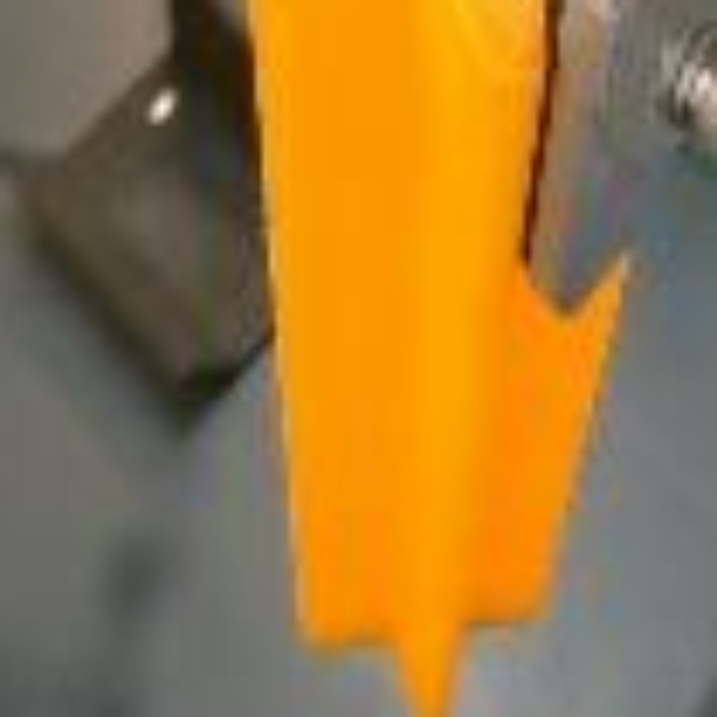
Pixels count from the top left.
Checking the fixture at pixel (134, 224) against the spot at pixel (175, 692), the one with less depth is the spot at pixel (175, 692).
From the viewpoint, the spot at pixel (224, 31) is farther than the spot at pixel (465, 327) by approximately 33.0cm.
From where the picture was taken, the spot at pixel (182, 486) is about 44.2cm away.
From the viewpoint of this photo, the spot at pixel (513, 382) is 16.1cm away.
